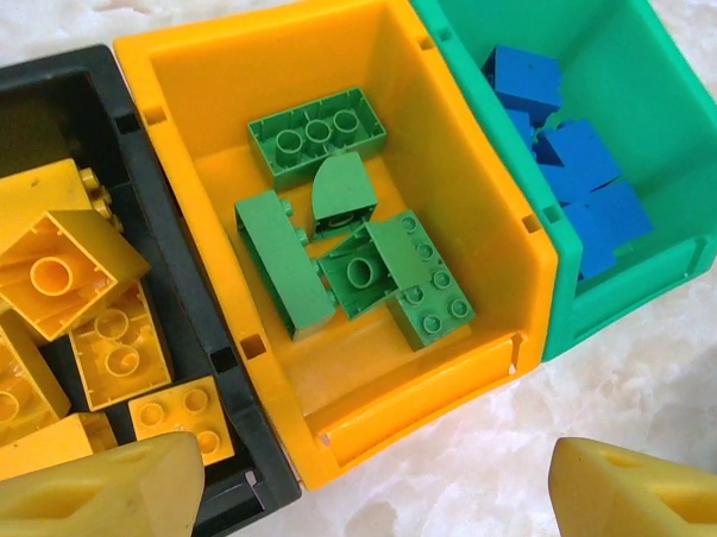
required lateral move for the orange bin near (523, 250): Right
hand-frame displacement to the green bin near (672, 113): Right 14.8 centimeters; up 4.9 centimeters; forward 17.8 centimeters
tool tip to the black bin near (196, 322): 8.2 centimeters
